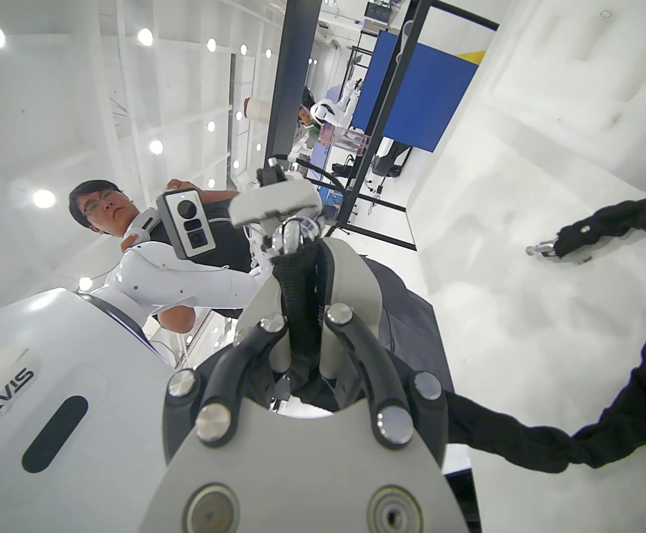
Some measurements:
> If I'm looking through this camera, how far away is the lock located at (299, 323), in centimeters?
10.9 centimeters
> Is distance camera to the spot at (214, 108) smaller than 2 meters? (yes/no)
No
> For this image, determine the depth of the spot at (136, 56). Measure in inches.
124.0 inches
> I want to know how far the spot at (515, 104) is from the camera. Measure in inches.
12.1 inches
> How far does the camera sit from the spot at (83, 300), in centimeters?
30.0 centimeters
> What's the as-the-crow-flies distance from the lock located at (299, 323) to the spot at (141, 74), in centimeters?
490.4 centimeters
